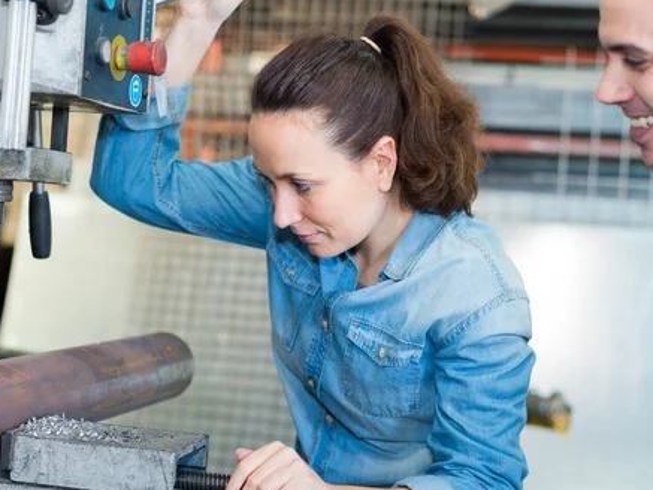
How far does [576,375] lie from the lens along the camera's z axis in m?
2.48

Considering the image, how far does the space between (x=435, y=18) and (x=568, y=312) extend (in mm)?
807

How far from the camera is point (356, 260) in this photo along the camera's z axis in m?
1.38

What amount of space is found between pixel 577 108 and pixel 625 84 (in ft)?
5.41

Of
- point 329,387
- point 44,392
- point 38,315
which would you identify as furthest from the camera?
point 38,315

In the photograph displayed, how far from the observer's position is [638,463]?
240 centimetres

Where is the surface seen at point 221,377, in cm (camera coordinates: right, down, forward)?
(-25, 31, 244)

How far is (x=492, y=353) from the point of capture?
1202mm

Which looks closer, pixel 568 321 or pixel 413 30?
pixel 413 30

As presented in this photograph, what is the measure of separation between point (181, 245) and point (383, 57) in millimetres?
1281

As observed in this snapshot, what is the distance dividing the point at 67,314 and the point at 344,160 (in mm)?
1373

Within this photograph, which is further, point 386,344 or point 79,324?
point 79,324

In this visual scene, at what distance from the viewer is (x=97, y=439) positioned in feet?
3.34

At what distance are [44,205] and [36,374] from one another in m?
0.20

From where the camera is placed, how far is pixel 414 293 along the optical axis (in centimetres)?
127

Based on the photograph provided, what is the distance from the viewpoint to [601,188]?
270 cm

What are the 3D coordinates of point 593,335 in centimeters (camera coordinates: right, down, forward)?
(63, 21, 248)

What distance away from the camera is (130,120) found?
1.41 meters

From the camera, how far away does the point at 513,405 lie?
3.98 ft

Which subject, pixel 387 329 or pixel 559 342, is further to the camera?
pixel 559 342

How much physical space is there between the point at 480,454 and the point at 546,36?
1909 millimetres

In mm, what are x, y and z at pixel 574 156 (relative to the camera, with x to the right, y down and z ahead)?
(660, -237, 2779)

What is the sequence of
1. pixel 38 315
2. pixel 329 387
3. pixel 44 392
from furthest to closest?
1. pixel 38 315
2. pixel 329 387
3. pixel 44 392
